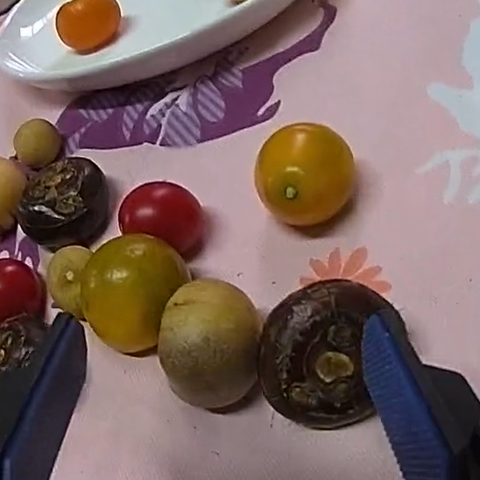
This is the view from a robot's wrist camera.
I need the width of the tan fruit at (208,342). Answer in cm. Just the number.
3

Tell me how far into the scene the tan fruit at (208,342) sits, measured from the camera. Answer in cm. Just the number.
14

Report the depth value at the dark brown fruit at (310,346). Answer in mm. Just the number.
138

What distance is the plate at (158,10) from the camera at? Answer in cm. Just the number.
37

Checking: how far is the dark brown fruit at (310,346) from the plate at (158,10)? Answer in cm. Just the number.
29

